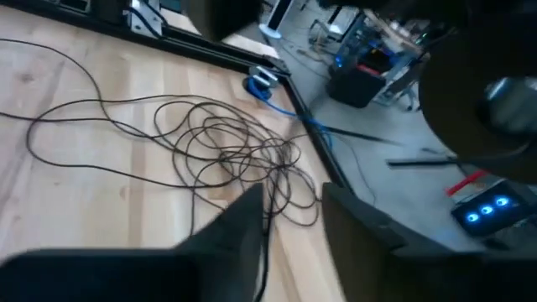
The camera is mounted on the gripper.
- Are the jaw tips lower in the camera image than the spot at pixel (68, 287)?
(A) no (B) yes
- (A)
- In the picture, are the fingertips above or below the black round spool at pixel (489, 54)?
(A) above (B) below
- (B)
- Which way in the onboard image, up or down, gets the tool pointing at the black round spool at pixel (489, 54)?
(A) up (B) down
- (A)
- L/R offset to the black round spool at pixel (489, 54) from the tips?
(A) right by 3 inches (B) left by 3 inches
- (A)
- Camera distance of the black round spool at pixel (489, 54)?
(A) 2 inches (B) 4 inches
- (B)
